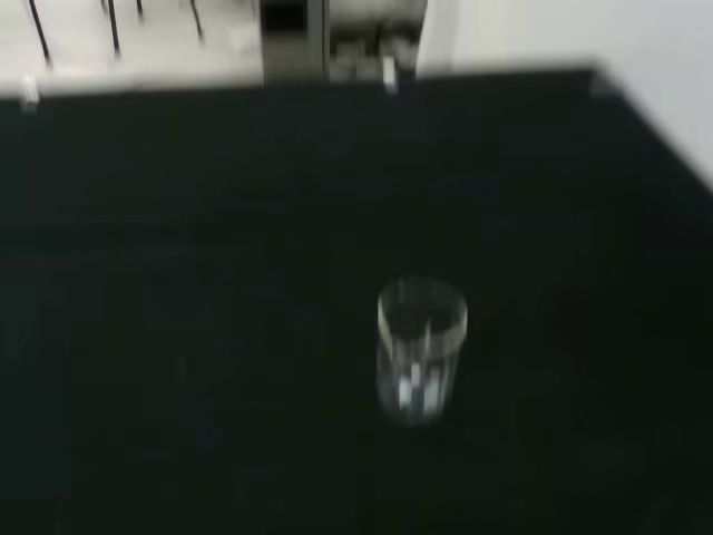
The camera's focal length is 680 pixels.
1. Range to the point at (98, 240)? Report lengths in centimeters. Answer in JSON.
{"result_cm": 71.1}
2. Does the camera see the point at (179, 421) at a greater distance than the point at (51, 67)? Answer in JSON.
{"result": false}
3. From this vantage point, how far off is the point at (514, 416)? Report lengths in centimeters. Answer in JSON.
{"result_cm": 57.1}
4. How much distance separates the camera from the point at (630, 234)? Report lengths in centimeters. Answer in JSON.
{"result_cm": 75.0}
